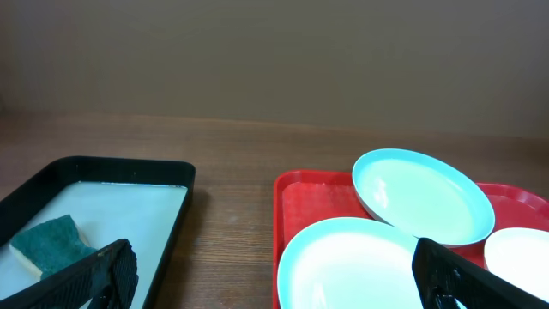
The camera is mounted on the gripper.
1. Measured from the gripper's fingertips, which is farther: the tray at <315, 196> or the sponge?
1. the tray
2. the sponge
1. the tray
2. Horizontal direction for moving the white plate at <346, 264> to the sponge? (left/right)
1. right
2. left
2. left
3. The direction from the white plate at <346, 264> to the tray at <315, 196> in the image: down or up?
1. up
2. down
1. up
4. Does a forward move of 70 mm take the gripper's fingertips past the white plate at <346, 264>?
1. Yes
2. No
2. No
